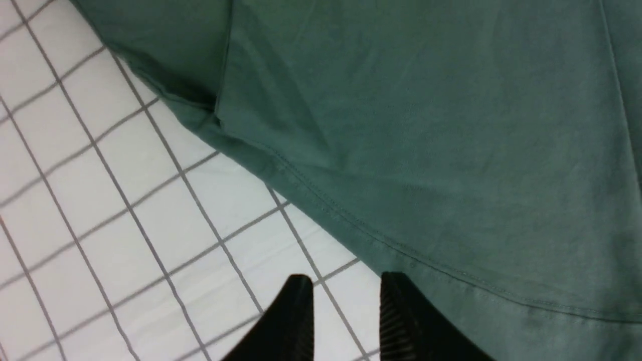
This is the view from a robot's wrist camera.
(1) Depth check: is the spot at pixel (43, 292) in front of the spot at pixel (522, 148) from the camera's point of view?
Solution: no
(2) The spot at pixel (12, 173) and the spot at pixel (271, 36): distance? A rough figure will do.
Solution: Roughly 20 centimeters in a straight line.
(3) Quick one: depth of the spot at pixel (364, 268)? A rough figure will do.
Solution: I'd say 27 centimeters.
